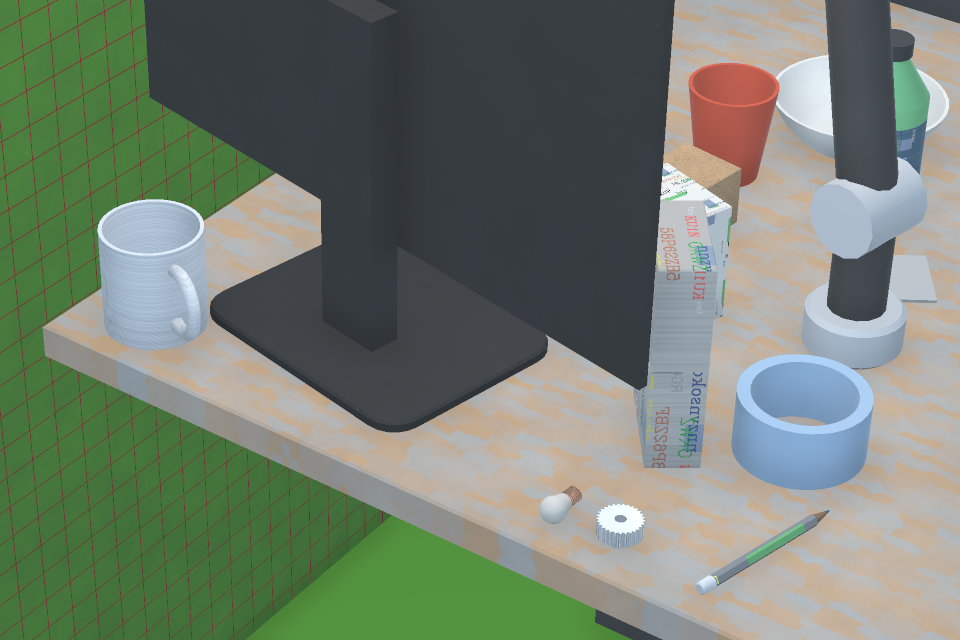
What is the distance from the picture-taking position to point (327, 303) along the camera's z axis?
74.11 inches

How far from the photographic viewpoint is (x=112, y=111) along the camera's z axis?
95.10 inches

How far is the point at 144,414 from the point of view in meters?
2.63

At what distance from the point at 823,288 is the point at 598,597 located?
350 mm

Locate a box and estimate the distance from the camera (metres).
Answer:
[679,339], 1.710 metres

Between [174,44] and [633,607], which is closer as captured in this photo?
[633,607]

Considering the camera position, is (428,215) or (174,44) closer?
(428,215)

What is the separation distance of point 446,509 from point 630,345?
0.568 feet

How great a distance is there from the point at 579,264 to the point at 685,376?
4.41 inches

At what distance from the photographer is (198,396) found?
1.83 m

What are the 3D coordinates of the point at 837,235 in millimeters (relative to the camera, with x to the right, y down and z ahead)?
(257, -61, 1826)

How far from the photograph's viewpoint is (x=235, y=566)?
289.0 centimetres

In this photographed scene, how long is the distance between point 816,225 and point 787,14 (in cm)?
55.1

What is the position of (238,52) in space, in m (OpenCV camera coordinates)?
(-0.179, -0.199, 1.891)

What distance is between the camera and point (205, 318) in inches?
74.71

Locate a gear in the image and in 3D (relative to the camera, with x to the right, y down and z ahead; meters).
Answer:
[620,526], at (0.094, 0.138, 1.697)

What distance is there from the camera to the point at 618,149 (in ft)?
5.30

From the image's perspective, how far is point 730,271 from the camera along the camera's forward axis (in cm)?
198.2

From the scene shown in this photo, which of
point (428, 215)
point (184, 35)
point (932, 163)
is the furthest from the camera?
point (932, 163)
